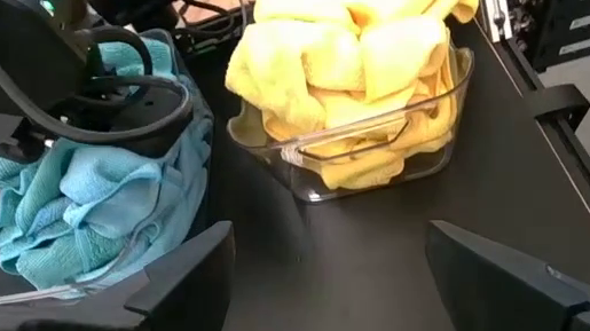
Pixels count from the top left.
### distance camera the surface at [254, 61]
Answer in a sentence.
The surface at [254, 61] is at a depth of 28.0 centimeters.

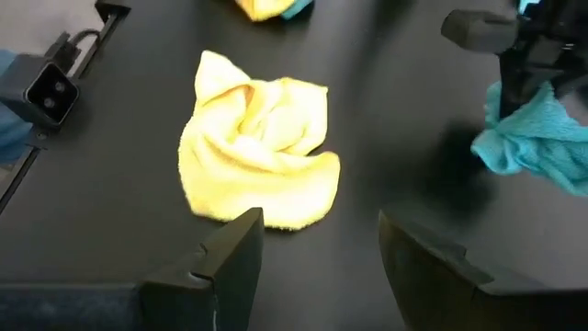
### distance camera the surface at [243, 197]
Answer in a sentence.
The surface at [243, 197] is at a depth of 25.1 centimeters.

